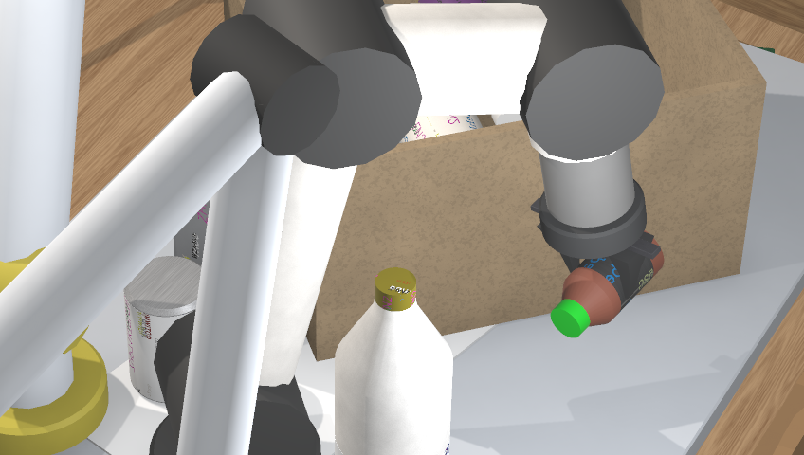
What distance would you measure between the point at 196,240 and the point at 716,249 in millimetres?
472

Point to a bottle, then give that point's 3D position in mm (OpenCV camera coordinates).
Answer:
(597,294), at (157, 54, 2033)

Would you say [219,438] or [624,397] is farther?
[624,397]

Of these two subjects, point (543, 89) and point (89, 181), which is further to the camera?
point (89, 181)

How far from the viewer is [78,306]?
4.488 ft

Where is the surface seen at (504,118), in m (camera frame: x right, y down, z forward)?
(0.089, -0.094, 2.178)

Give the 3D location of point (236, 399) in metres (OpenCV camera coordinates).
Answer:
(-0.105, 0.110, 1.609)

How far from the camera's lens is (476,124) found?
220.6 cm

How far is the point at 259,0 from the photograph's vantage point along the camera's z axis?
72.38 inches

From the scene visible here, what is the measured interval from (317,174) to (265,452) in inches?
10.56

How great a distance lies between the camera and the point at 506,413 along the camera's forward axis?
2.160 metres

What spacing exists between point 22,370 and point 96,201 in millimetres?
118

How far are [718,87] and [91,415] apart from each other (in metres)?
0.596

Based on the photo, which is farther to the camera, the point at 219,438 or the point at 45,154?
the point at 45,154

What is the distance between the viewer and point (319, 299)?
215.3 centimetres

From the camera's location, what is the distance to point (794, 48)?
13.339 feet

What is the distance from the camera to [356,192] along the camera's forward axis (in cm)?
208.8

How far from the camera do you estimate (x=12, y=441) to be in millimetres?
2089
